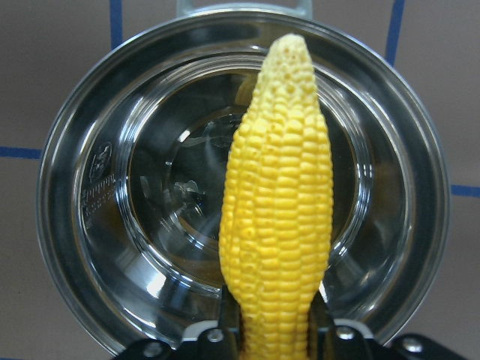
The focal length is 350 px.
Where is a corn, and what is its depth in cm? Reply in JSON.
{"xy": [278, 217], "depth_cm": 13.2}
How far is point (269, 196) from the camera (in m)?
0.132
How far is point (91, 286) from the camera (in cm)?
21.7
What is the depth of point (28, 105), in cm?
31.2
